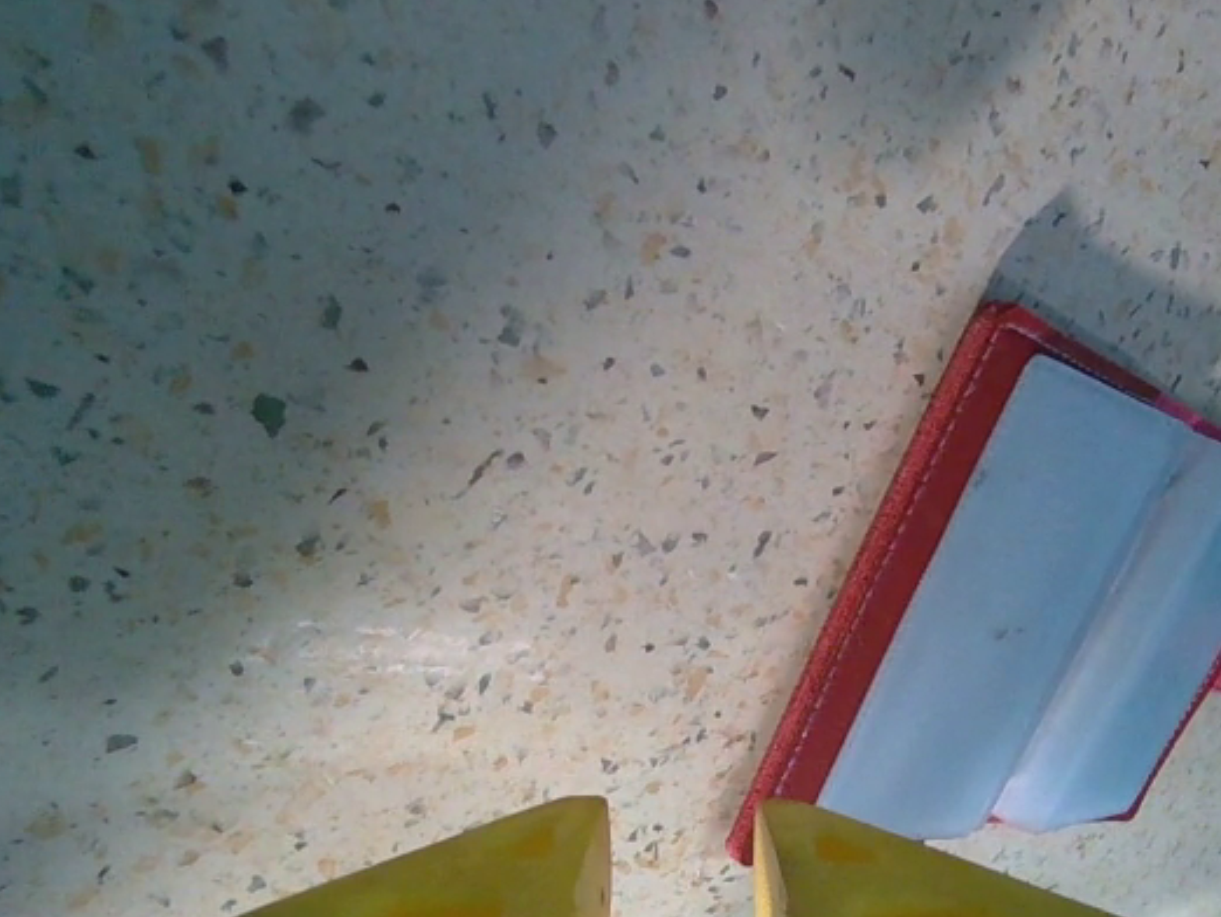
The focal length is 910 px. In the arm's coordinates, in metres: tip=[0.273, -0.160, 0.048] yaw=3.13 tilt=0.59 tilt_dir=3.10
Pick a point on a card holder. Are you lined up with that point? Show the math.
Card holder: at (1077, 543)
Spot straight below the gripper: (518, 654)
Offset right in the picture: about 0.107 m
Offset up in the picture: about -0.011 m, after correcting for the viewing angle (in raw pixels, the point is above the landing spot)
Picture right, in the arm's axes = (cos(yaw), sin(yaw)) = (cos(3.13), sin(3.13)) = (-1.000, 0.012)
Picture up, in the arm's axes = (-sin(yaw), cos(yaw)) = (-0.012, -1.000)
Move = offset right * picture right + offset up * picture up = 0.107 * (-1.000, 0.012) + (-0.011) * (-0.012, -1.000) = (-0.107, 0.012) m
Goal = tip + move = (0.273, -0.160) + (-0.107, 0.012) = (0.166, -0.148) m
Length of the move = sqrt((-0.107)^2 + 0.012^2) = 0.108 m
Lined up (within 0.02 m)? 0.108 >= 0.02, so no
